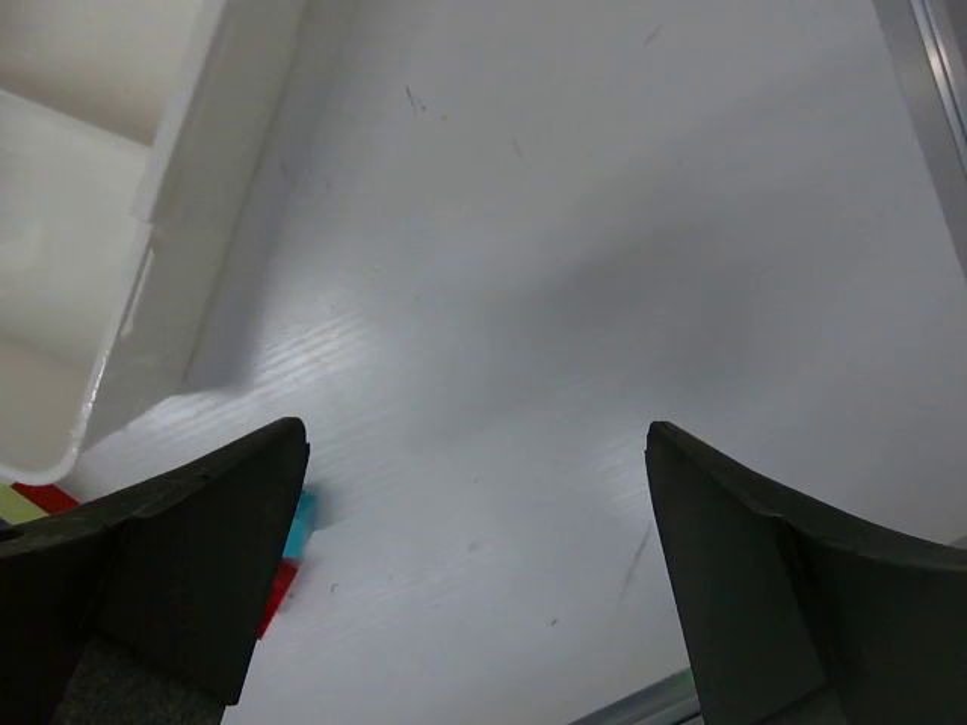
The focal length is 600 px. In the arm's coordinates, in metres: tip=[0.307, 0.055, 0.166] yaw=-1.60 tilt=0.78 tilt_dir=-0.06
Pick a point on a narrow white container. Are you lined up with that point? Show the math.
Narrow white container: at (179, 159)
Spot straight below the gripper: (478, 367)
Error right in the image ~ -0.102 m
Error up in the image ~ 0.082 m
Image right, in the arm's axes = (cos(yaw), sin(yaw)) = (cos(-1.60), sin(-1.60)) = (-0.029, -1.000)
Image up, in the arm's axes = (-sin(yaw), cos(yaw)) = (1.000, -0.029)
Move = error right * image right + error up * image up = -0.102 * (-0.029, -1.000) + 0.082 * (1.000, -0.029) = (0.085, 0.100) m
New position = tip + move = (0.307, 0.055) + (0.085, 0.100) = (0.392, 0.155) m
Distance to move = sqrt(0.085**2 + 0.100**2) = 0.131 m
Lined up (within 0.02 m)? 0.131 >= 0.02, so no
